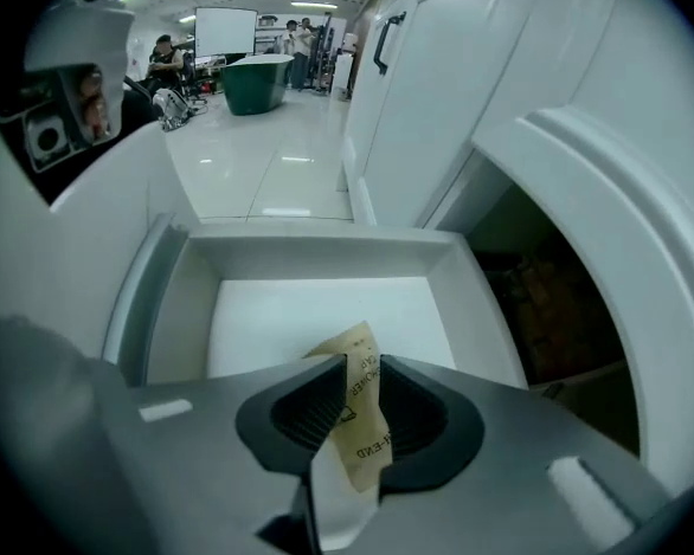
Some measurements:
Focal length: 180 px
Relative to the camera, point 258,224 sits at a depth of 117 millimeters.
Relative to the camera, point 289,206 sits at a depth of 621 millimeters.
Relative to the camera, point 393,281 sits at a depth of 172 millimeters.
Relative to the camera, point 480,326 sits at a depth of 116 millimeters.
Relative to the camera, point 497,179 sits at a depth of 96 millimeters.
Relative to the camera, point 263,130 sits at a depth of 962 millimeters.
